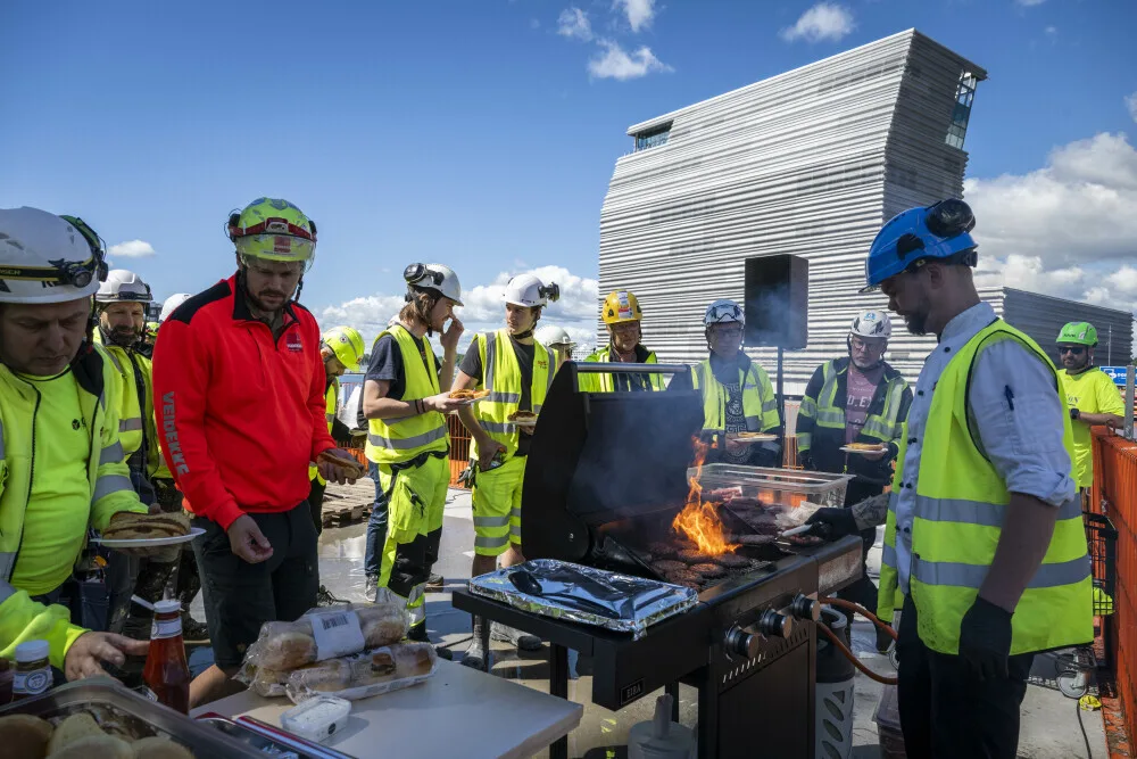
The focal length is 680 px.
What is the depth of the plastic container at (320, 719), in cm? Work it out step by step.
Endpoints: (280, 718), (348, 718)
Physical size ≈ 14.7 cm
Apparent size = 348 - 280 = 68 px
Distance from the camera = focal length · physical size / apparent size = 680 · 14.7 / 68 = 147.0 cm
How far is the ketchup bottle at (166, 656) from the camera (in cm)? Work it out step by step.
Endpoints: (166, 599), (181, 713)
Physical size ≈ 23.4 cm
Apparent size = √((181 - 166)² + (713 - 599)²) = 115 px
Distance from the camera = focal length · physical size / apparent size = 680 · 23.4 / 115 = 138.4 cm
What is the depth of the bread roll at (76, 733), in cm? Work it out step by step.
Endpoints: (48, 755), (104, 731)
Physical size ≈ 9.7 cm
Apparent size = √((104 - 48)² + (755 - 731)²) = 61 px
Distance from the camera = focal length · physical size / apparent size = 680 · 9.7 / 61 = 108.1 cm
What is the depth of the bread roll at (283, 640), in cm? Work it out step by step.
Endpoints: (249, 649), (316, 649)
Physical size ≈ 16.3 cm
Apparent size = 316 - 249 = 67 px
Distance from the camera = focal length · physical size / apparent size = 680 · 16.3 / 67 = 165.4 cm
